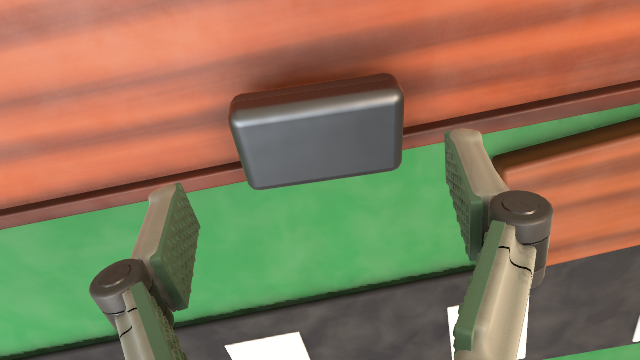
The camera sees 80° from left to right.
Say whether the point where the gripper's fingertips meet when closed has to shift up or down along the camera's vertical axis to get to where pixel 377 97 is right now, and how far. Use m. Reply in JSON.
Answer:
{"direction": "up", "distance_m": 0.048}

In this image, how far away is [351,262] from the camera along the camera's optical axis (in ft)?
1.343

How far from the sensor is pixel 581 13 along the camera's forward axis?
22.4 cm

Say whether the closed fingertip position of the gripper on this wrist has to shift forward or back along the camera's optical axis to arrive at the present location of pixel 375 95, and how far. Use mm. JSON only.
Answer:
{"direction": "forward", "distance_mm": 47}

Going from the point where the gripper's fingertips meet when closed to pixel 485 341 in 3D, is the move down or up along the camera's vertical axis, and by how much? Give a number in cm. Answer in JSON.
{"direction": "down", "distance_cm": 3.0}

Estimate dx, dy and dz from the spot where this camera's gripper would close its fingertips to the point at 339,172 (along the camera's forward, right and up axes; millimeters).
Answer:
(77, 14, 8)

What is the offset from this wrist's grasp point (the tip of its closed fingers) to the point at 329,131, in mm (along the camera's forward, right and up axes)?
(56, 7, 31)

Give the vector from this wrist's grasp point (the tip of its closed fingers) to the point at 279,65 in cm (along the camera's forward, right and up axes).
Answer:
(7.4, -2.3, 7.3)

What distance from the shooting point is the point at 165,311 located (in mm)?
123

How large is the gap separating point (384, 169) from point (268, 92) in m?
0.085

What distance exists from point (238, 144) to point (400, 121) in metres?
0.093

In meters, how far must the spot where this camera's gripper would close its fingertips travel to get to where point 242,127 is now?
0.071

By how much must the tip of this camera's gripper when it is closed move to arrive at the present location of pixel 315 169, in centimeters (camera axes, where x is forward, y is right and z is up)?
(7.4, -0.1, 1.0)

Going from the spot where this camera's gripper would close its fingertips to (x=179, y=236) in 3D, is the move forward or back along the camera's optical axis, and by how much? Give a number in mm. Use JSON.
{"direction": "back", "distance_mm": 19}

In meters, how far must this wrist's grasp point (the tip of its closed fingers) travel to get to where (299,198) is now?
0.208

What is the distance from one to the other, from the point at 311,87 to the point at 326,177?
0.056 m

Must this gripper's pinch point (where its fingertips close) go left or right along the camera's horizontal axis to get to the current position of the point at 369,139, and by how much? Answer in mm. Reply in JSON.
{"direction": "right", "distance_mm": 31}

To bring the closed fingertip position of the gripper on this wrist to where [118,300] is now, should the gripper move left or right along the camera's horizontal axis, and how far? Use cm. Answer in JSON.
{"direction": "left", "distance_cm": 5.5}

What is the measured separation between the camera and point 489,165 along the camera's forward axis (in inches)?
4.98

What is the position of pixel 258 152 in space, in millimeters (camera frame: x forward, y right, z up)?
(219, -35, 16)
